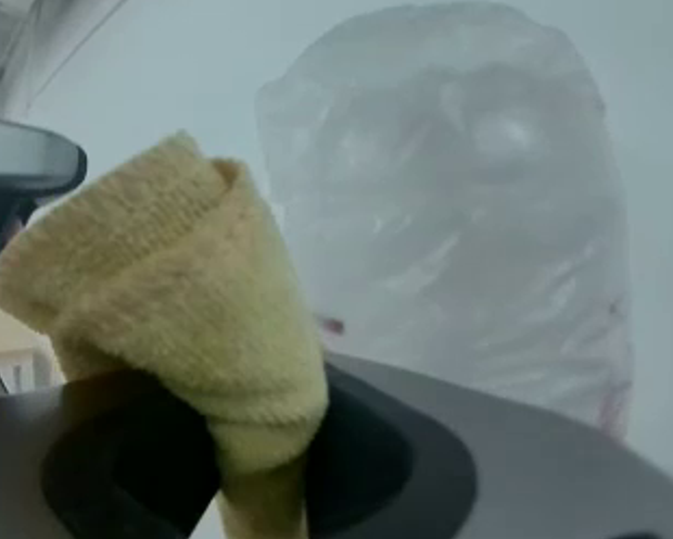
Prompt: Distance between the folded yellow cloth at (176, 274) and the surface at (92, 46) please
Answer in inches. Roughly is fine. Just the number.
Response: 59

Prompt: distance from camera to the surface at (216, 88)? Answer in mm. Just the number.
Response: 565

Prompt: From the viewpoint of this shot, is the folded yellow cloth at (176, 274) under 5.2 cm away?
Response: No.

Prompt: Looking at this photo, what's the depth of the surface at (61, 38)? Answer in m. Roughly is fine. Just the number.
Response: 1.08

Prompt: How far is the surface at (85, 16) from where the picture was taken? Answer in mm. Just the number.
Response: 926

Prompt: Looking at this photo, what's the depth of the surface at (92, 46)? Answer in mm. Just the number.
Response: 870

